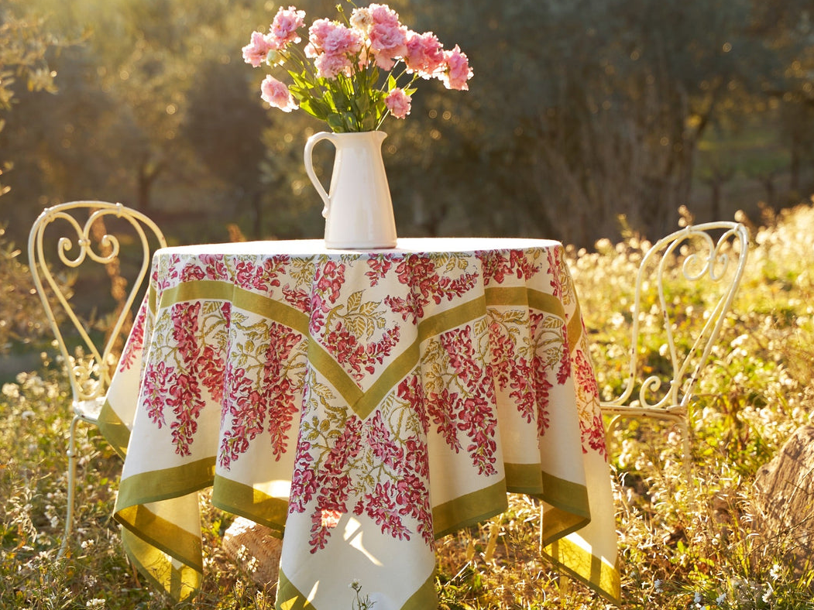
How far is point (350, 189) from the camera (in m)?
2.56
